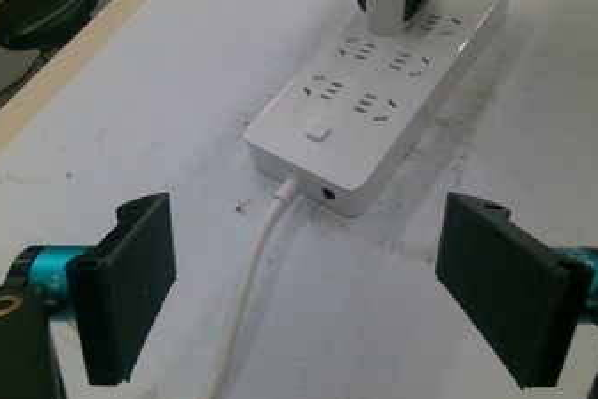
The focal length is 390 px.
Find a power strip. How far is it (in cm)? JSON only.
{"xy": [338, 128], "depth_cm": 23.2}
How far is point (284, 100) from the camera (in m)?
0.254
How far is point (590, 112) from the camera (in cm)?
23.4
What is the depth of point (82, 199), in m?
0.291
